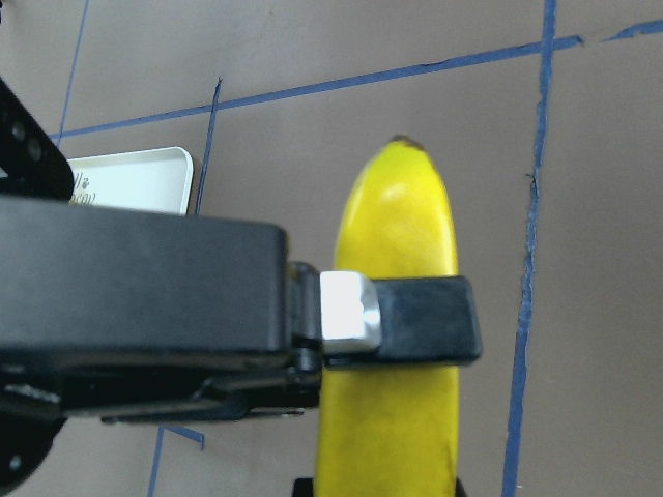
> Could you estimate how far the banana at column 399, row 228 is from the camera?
12.6 centimetres.
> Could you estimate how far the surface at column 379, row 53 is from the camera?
48.4 centimetres.
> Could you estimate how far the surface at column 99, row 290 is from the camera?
9.0 centimetres.
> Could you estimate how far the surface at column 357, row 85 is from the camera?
49.3 centimetres.
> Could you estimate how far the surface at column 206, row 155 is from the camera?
61.0 centimetres.
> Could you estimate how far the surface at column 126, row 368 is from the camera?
9.9 centimetres.
